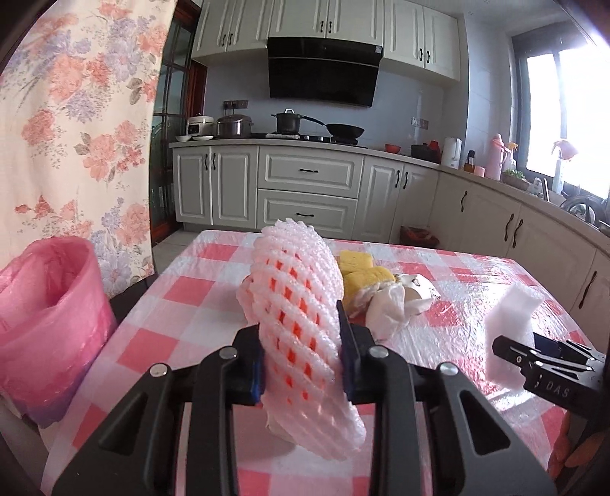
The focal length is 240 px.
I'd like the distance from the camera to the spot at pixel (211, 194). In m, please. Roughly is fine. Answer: 1.72
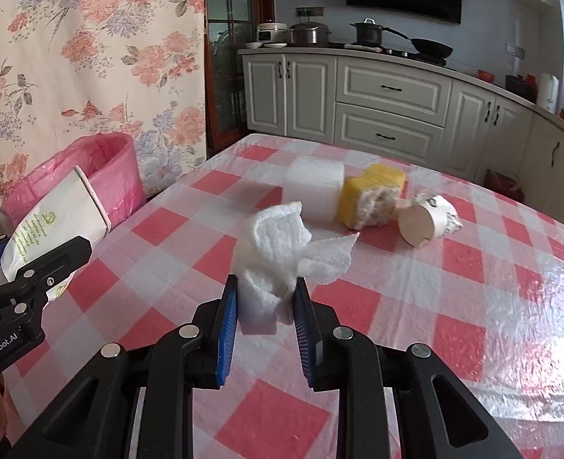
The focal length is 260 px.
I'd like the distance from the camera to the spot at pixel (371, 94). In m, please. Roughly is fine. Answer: 1.39
